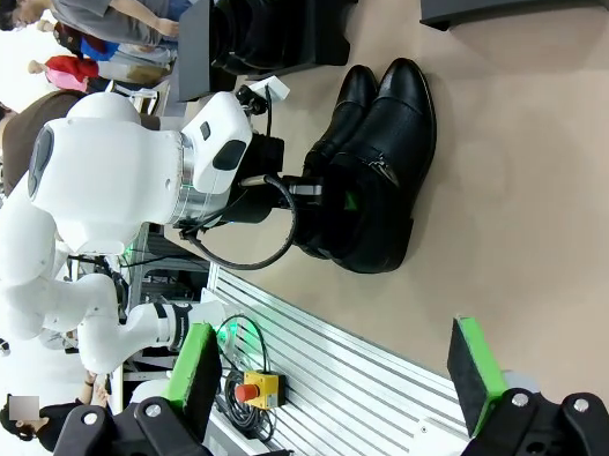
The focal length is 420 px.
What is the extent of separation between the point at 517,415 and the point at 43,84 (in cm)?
506.0

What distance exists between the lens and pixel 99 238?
33.6cm

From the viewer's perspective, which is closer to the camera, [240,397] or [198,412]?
[198,412]

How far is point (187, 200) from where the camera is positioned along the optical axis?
354mm

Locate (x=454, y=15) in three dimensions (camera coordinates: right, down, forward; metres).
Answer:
(0.166, -0.237, 0.401)

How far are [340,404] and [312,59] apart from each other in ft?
2.021

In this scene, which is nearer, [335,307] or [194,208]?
[194,208]

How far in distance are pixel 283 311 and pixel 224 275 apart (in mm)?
309

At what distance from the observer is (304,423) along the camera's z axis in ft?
2.699

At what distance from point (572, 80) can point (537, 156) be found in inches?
3.55

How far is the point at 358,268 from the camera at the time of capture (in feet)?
1.550

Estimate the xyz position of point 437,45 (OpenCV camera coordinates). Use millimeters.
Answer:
(172, -238, 488)

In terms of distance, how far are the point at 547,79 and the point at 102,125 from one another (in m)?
0.432

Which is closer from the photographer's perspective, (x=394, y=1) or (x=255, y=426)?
(x=394, y=1)

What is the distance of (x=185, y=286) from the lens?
2683 mm

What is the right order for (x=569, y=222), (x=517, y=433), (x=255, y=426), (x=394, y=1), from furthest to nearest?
(x=255, y=426)
(x=394, y=1)
(x=569, y=222)
(x=517, y=433)

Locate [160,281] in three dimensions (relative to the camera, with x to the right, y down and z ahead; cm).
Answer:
(-84.8, 31.3, 233.4)

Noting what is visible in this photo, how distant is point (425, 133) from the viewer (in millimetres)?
472

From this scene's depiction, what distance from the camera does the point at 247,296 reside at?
106.3 centimetres

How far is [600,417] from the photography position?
0.251ft

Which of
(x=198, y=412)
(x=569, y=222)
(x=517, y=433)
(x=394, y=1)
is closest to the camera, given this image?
(x=517, y=433)

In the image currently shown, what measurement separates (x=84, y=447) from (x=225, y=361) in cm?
106.2

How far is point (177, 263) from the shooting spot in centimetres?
226.7
